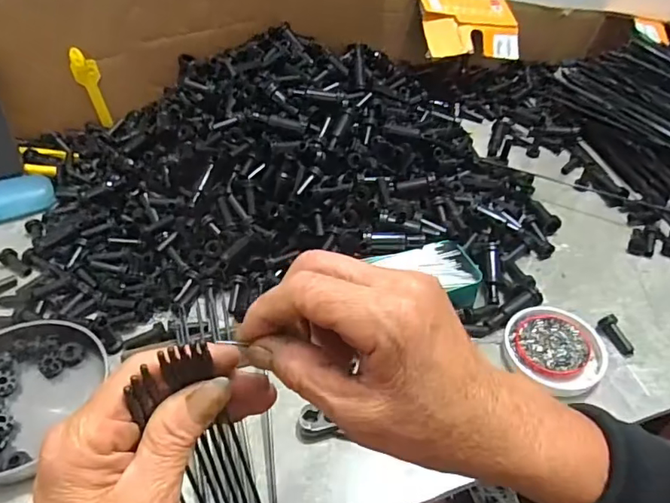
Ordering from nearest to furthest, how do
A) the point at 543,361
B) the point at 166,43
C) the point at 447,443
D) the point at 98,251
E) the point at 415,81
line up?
the point at 447,443
the point at 543,361
the point at 98,251
the point at 166,43
the point at 415,81

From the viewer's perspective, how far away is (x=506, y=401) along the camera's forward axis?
0.215m

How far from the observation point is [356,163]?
0.581 metres

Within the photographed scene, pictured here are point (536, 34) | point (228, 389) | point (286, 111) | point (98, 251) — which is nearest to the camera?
point (228, 389)

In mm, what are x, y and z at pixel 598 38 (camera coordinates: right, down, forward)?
(491, -399, 951)

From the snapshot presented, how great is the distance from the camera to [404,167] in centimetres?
63.0

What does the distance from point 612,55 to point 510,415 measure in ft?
2.739

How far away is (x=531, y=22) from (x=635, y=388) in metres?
0.711

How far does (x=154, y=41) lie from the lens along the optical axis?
683 millimetres

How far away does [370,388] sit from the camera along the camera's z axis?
0.206 m

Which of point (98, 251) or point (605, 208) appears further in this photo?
point (605, 208)

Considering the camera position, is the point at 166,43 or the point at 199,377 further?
the point at 166,43

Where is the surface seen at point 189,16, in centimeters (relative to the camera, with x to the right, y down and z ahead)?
(-19.2, -30.9, 67.1)

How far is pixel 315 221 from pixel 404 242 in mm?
98

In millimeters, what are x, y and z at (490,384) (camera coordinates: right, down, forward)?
(66, 56, 216)

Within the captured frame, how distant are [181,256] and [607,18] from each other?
0.876 metres

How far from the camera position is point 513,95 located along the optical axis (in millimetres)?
838

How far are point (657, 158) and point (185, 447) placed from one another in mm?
709

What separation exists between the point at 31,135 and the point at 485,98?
696mm

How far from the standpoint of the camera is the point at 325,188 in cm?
54.1

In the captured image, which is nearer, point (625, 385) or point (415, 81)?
point (625, 385)

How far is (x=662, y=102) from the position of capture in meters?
0.732

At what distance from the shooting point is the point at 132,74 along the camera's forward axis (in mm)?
710
